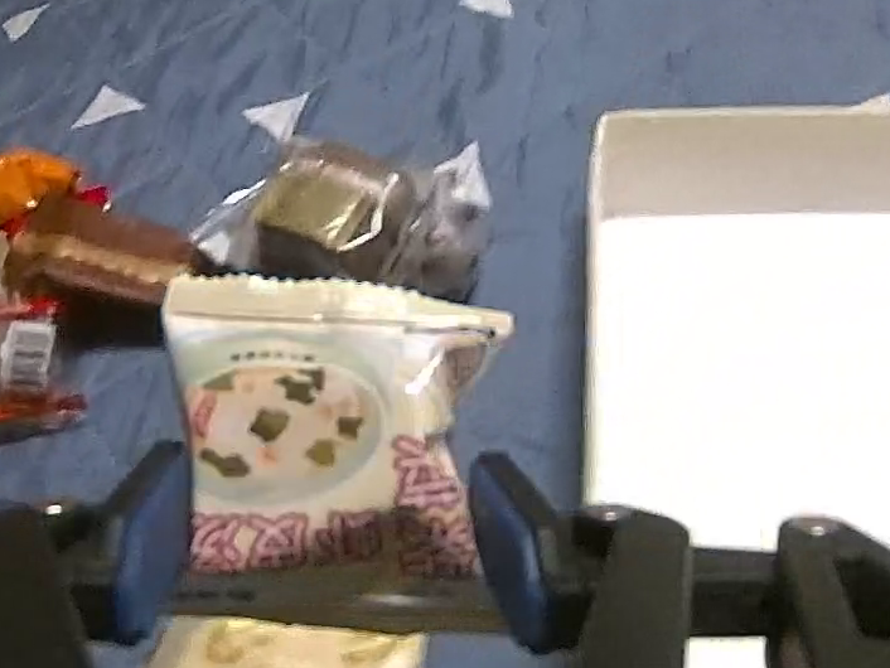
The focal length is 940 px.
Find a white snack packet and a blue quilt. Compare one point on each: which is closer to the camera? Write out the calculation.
White snack packet: pixel (332, 408), depth ≈ 14.2 cm
Blue quilt: pixel (464, 30), depth ≈ 51.0 cm
Comparison: 14.2 < 51.0
Closer: white snack packet
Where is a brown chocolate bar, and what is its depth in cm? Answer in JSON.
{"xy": [105, 251], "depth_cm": 38.3}
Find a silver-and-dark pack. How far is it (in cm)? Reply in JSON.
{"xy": [338, 194], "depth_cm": 38.5}
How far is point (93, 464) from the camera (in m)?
0.338
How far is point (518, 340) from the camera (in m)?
0.359
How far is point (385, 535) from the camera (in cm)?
13.3
